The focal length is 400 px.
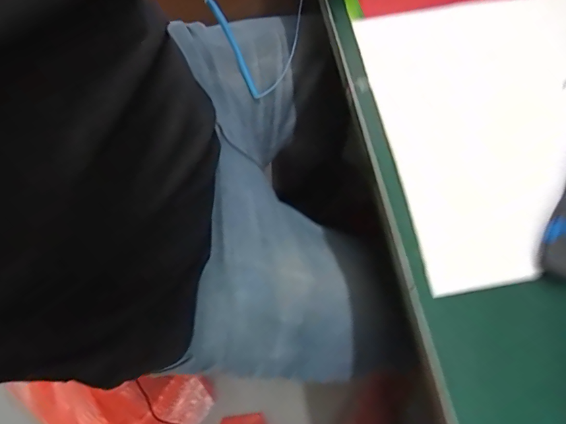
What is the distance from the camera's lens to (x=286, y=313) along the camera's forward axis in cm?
39.1

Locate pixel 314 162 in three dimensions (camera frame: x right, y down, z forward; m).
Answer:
(0.064, -0.101, 0.808)

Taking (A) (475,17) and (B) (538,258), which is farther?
(A) (475,17)

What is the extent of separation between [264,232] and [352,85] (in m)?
0.171

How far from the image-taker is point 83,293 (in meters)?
0.373

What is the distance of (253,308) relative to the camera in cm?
38.6

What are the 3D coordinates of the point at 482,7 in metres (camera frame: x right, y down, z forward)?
(0.201, -0.207, 0.399)

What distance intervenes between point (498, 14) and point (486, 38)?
2.9 centimetres

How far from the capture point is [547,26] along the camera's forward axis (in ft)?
1.251

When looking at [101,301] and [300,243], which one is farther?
[300,243]

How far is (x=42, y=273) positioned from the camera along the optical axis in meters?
0.349

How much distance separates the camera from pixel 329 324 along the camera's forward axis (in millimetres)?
401

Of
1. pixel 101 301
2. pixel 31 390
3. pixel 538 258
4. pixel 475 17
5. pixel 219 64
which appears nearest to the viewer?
pixel 538 258

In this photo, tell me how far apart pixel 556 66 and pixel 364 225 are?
44.7 cm

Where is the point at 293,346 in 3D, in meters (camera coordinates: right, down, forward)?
(0.010, 0.135, 0.401)

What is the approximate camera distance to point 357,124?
0.330m

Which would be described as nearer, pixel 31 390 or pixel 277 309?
pixel 277 309

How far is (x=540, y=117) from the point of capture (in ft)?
1.206

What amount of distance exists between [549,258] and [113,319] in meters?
0.366

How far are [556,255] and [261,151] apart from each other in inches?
13.80

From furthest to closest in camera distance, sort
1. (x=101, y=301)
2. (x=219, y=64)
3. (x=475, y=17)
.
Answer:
(x=219, y=64)
(x=475, y=17)
(x=101, y=301)

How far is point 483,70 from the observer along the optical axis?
44.0cm

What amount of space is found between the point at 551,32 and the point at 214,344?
446 millimetres
